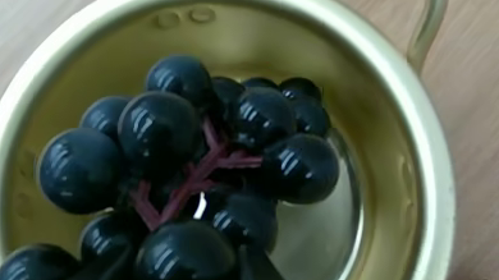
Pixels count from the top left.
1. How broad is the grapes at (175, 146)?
Approximately 21 mm.
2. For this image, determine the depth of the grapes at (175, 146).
Approximately 124 mm.
